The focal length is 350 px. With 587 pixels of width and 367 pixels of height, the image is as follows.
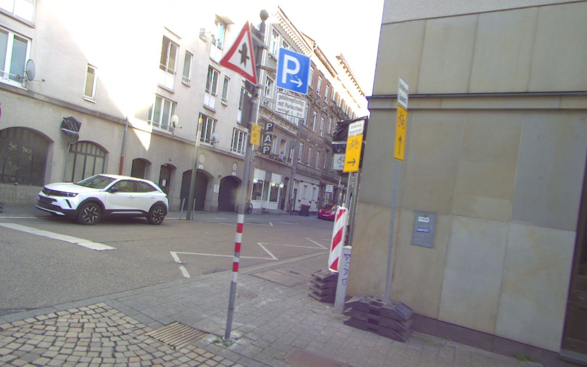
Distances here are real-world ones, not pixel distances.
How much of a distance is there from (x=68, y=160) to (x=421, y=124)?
12.8 m

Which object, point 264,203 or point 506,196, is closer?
point 506,196

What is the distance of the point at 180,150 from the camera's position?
58.2 ft

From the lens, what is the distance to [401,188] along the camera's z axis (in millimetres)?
4689

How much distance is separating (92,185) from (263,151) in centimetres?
1446

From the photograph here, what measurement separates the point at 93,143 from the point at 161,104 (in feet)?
13.0

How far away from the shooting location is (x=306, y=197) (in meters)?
34.6

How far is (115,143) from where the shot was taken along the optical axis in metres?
14.2

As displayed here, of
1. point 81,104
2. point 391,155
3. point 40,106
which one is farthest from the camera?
point 81,104

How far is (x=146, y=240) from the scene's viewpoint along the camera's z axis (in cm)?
832

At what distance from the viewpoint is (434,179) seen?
4509 millimetres

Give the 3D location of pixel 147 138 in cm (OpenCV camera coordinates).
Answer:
(-668, -198, 1574)

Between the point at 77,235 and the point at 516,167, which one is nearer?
the point at 516,167

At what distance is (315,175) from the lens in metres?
35.6

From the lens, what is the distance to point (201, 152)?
19302 millimetres

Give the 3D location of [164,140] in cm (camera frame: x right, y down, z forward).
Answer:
(-626, -201, 1671)

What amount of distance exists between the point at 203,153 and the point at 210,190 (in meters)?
2.41

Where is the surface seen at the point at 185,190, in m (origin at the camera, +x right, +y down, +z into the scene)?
(-6.07, 0.38, 19.17)

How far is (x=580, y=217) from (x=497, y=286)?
111cm

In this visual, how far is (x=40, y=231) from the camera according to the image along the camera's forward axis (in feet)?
25.6

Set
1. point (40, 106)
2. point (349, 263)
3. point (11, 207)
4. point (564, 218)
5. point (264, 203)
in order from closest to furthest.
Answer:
point (564, 218), point (349, 263), point (11, 207), point (40, 106), point (264, 203)

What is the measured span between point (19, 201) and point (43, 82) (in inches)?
153

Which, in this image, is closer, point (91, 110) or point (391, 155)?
point (391, 155)
